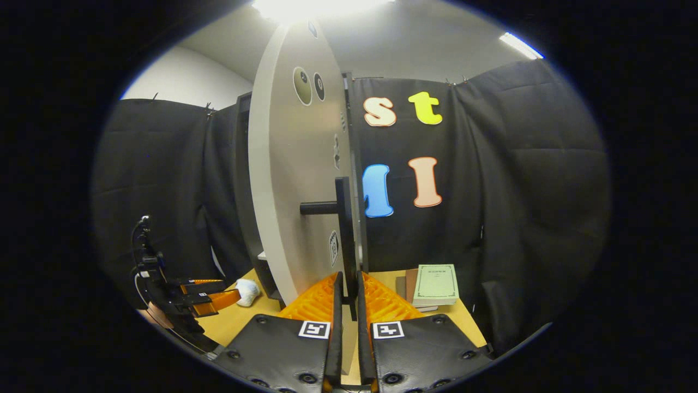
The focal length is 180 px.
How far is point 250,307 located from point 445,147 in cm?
143.2

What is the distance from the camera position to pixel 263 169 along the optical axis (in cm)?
9.0

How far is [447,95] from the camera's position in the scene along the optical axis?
895mm

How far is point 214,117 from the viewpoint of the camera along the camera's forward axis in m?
0.766

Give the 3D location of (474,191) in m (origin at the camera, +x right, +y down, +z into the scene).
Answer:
(0.727, -0.059, 0.836)

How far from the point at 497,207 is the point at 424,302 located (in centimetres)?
64.8

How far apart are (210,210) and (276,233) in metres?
1.004

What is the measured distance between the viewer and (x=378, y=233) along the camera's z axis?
92.5cm

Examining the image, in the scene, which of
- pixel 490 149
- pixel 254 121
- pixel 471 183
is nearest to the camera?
pixel 254 121

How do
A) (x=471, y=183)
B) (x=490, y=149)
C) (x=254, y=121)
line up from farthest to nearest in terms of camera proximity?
(x=471, y=183) > (x=490, y=149) > (x=254, y=121)

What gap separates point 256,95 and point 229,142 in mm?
1019

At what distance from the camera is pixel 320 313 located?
0.257 ft

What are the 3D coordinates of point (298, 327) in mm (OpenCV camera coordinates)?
(-24, 66, 58)

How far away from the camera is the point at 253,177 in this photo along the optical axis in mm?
91

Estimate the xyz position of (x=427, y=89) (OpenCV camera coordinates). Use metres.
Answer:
(0.540, -0.884, 0.896)

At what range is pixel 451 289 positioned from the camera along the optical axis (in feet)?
1.663

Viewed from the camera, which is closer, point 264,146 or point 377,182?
point 264,146

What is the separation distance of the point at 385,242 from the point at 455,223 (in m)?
0.454

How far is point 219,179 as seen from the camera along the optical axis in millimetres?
780

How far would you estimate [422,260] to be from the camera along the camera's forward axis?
96.7 cm

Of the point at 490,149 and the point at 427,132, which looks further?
the point at 427,132

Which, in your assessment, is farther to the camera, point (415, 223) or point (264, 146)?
point (415, 223)

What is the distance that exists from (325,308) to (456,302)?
80.7cm
